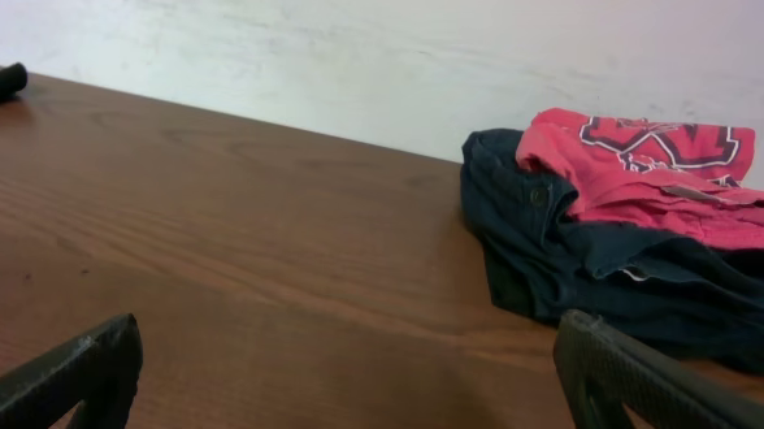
fingertip-to-red cloth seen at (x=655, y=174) distance - 14.5 in
